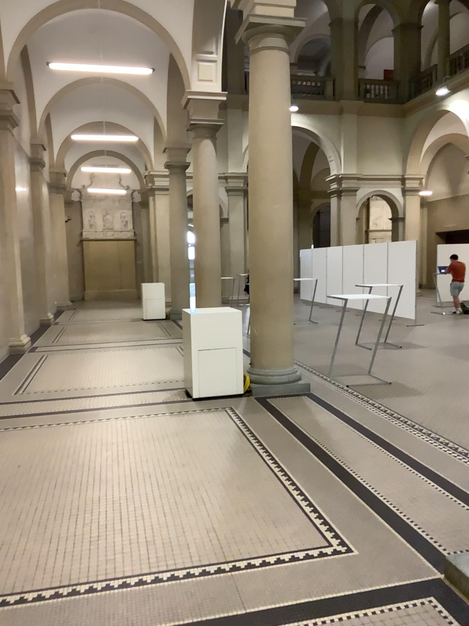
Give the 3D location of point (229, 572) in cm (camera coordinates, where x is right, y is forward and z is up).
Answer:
(-2, 263, -134)

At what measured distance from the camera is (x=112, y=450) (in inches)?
170

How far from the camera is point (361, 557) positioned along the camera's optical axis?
2.73 metres

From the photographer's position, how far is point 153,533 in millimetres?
3012

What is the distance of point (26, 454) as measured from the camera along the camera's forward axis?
4234mm

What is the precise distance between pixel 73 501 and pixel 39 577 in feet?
2.62

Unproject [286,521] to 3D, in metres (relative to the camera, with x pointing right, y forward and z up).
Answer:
(0.31, 3.13, -1.29)

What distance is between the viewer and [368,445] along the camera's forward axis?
14.1ft

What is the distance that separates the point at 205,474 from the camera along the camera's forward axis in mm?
3826

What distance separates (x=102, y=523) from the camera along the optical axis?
3.13 meters

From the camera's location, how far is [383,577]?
101 inches

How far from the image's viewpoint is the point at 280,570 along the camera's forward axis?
104 inches

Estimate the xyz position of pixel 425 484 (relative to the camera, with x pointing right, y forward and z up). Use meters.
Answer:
(1.31, 3.56, -1.21)

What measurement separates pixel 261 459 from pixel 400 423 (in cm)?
153
